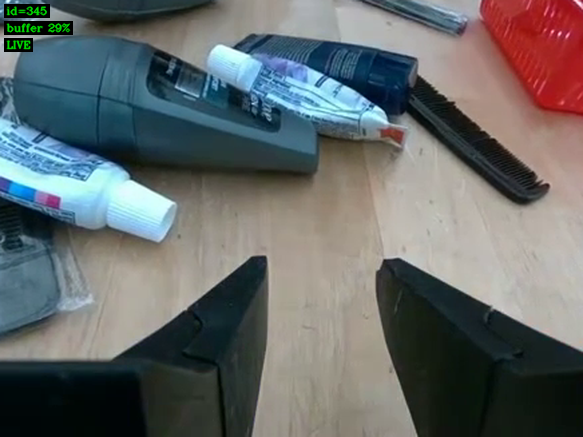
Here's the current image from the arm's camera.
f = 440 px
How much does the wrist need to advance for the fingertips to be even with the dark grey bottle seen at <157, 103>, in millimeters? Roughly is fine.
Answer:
54 mm
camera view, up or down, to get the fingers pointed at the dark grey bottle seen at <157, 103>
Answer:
up
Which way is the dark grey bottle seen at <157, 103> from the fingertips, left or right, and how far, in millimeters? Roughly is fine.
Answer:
left: 53 mm
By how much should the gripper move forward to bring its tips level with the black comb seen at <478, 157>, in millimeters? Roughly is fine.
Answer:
102 mm
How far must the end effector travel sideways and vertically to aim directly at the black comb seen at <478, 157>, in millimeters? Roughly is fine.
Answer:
right: 81 mm / up: 4 mm
